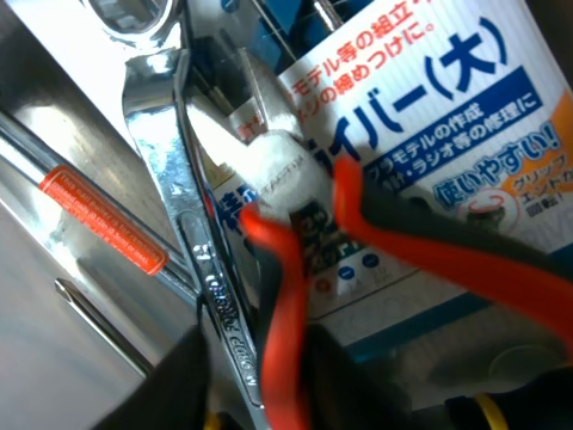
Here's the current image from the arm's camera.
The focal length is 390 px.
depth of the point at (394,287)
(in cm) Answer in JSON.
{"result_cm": 9.5}
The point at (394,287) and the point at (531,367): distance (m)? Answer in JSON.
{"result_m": 0.061}
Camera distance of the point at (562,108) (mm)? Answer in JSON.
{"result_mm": 74}
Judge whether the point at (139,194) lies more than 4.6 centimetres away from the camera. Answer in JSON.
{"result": true}
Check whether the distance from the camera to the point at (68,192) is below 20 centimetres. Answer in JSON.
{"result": true}
